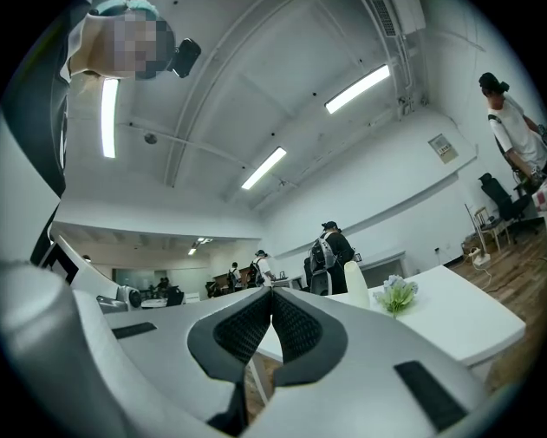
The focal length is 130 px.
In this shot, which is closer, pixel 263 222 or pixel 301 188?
pixel 301 188

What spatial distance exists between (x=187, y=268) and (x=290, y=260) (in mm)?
4883

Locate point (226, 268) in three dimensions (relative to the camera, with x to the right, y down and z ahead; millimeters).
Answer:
(-2369, 2500, 6163)

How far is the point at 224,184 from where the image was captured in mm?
3353

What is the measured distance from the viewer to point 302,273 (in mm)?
3312

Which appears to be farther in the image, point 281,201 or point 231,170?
point 281,201

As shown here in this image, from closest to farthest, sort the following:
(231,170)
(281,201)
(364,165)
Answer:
1. (364,165)
2. (231,170)
3. (281,201)

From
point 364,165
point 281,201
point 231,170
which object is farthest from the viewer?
point 281,201

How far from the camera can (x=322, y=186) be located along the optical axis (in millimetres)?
3097

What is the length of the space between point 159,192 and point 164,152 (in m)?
1.023

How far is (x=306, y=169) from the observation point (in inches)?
114.47

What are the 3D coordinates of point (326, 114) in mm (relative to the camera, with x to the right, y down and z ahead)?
(1010, -2013, 2014)

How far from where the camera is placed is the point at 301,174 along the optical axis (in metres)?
3.061

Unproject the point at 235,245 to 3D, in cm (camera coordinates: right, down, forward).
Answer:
(-174.0, 122.6, 575.7)

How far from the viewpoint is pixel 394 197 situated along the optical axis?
1.955 m

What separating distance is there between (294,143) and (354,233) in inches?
91.86

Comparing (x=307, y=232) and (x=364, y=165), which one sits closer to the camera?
(x=364, y=165)

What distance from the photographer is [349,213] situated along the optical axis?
2.598m

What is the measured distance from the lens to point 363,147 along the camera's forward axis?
238.4cm

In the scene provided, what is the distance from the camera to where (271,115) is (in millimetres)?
2014

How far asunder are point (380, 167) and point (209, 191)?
4.208 m

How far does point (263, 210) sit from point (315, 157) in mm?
2404

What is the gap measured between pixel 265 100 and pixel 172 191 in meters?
2.903
